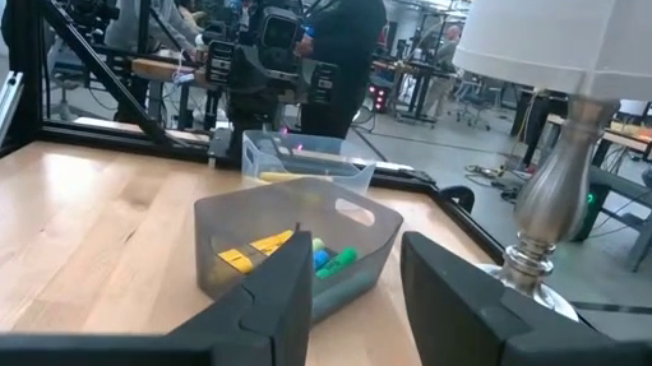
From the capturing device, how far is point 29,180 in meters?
0.476

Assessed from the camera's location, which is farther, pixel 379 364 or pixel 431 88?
pixel 431 88

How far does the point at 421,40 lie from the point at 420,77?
13.74 inches

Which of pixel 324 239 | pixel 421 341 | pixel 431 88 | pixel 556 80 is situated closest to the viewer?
pixel 421 341

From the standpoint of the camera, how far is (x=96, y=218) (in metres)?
0.429

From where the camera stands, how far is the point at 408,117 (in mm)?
4347

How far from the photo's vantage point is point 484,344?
0.062m

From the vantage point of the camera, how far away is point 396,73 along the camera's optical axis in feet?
13.598

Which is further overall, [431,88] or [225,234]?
[431,88]

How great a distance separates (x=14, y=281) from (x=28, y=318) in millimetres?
48

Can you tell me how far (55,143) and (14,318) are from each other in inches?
15.79

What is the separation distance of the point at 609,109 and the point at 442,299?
0.316 m

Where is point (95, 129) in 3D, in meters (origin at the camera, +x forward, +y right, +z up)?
(0.658, -0.376, 0.087)

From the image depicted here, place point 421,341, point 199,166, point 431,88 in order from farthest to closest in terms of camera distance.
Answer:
point 431,88, point 199,166, point 421,341

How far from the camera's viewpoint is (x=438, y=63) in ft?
13.486

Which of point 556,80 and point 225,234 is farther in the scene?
point 225,234

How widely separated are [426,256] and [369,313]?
32.0 cm

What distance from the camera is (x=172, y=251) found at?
16.04 inches

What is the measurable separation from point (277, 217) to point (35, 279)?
24.0 cm

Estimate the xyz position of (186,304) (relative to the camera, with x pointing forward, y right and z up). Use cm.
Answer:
(34.3, -11.7, -10.2)

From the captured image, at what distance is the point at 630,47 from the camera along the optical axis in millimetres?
283

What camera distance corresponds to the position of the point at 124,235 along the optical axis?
0.412 metres

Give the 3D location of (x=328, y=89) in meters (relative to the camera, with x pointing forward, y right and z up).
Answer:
(0.600, 0.003, 0.134)
